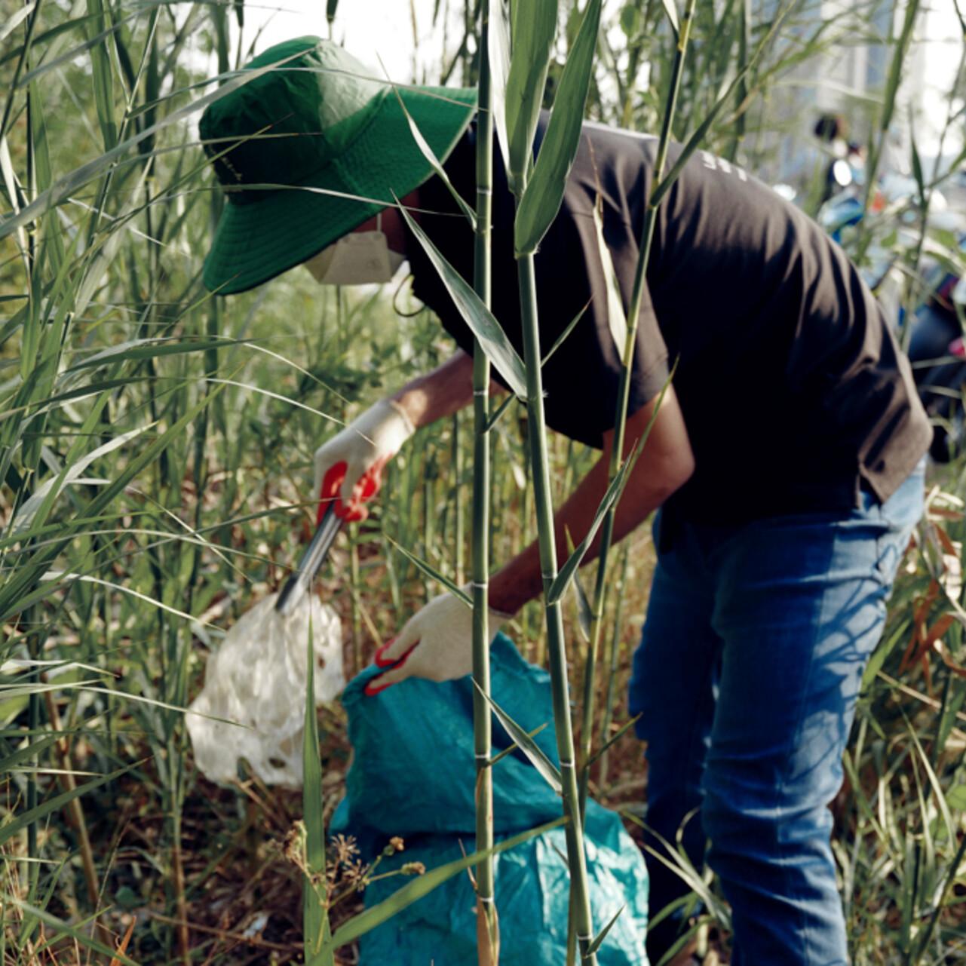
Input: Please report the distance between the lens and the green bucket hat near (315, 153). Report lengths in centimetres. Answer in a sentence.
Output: Looking through the camera, the green bucket hat near (315, 153) is about 174.6 cm away.
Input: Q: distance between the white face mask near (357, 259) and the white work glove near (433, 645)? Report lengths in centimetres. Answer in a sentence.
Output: Measured point to point, the white face mask near (357, 259) and the white work glove near (433, 645) are 41.5 cm apart.
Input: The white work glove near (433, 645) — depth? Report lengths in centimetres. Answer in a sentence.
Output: Measured from the camera, the white work glove near (433, 645) is 186.5 cm away.
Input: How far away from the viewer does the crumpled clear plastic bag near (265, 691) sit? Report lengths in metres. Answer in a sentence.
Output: The crumpled clear plastic bag near (265, 691) has a depth from the camera of 1.993 m.
